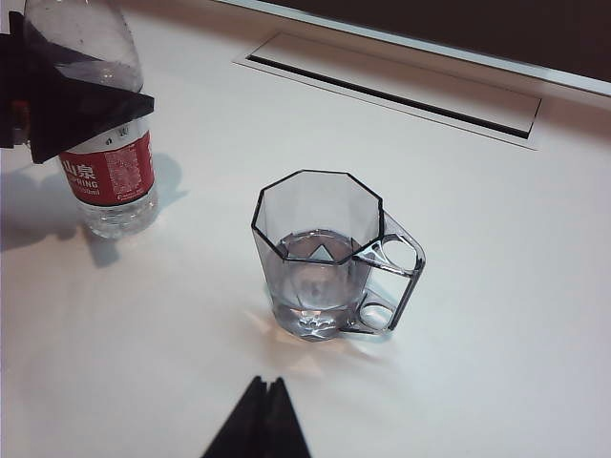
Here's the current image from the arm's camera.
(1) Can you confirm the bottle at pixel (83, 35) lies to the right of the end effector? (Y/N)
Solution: N
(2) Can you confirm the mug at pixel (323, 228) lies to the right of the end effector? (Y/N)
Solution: Y
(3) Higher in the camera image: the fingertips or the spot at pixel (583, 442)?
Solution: the fingertips
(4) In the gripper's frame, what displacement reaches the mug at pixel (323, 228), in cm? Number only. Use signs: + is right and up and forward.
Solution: (1.3, -8.2, 20.4)
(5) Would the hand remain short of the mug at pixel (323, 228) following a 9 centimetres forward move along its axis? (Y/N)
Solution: Y
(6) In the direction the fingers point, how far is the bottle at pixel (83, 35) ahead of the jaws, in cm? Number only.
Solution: 21.5
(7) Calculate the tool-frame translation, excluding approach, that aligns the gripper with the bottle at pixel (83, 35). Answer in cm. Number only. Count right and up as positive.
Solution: (-13.0, 4.4)
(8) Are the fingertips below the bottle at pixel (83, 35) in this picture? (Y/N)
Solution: Y
